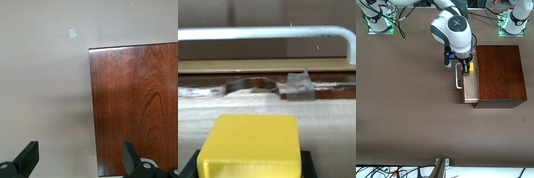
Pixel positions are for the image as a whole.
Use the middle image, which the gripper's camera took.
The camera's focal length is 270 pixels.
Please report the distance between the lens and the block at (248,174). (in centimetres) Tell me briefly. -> Seen from the camera, the block at (248,174) lies at a depth of 13.2 centimeters.
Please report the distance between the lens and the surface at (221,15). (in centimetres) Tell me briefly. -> Seen from the camera, the surface at (221,15) lies at a depth of 36.0 centimeters.
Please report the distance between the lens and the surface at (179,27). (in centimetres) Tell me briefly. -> Seen from the camera, the surface at (179,27) lies at a depth of 37.1 centimeters.
